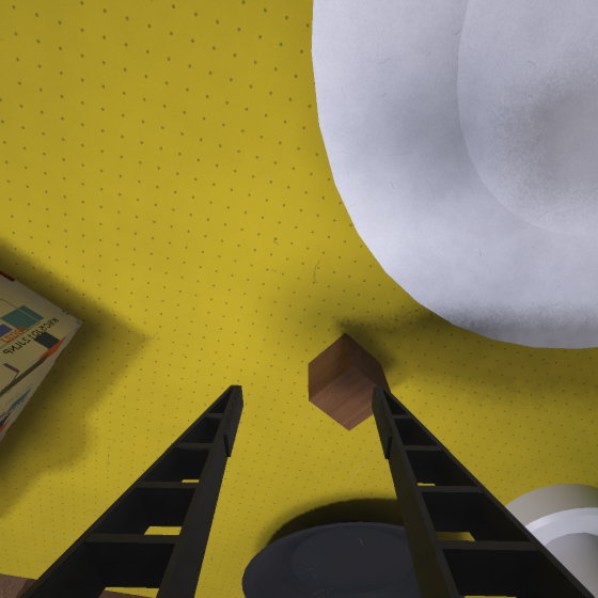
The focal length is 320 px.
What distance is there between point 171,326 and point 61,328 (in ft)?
0.18

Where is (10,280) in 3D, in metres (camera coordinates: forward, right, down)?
(0.163, -0.150, -0.010)

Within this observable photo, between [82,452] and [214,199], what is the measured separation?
0.20m

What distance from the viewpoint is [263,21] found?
0.393 feet

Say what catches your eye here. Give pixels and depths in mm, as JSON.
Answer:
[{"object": "cube", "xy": [345, 381], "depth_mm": 154}, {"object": "plate", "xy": [335, 564], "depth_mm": 270}]

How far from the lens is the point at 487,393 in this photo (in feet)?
0.64

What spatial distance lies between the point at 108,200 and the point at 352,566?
33.1cm

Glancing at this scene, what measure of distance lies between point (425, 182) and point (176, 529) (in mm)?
310

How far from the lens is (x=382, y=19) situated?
11.0cm

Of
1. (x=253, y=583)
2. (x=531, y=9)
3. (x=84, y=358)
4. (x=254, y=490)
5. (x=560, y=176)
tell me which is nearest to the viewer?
(x=531, y=9)

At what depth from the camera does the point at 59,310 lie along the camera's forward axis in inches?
6.74

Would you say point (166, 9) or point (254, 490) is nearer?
point (166, 9)

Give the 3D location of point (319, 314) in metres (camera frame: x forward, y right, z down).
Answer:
(0.172, 0.011, 0.008)

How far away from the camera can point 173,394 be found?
198mm

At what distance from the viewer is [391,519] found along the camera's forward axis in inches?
9.79

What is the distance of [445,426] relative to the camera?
8.11 inches

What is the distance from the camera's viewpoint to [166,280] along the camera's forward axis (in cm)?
16.5

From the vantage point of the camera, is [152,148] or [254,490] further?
[254,490]
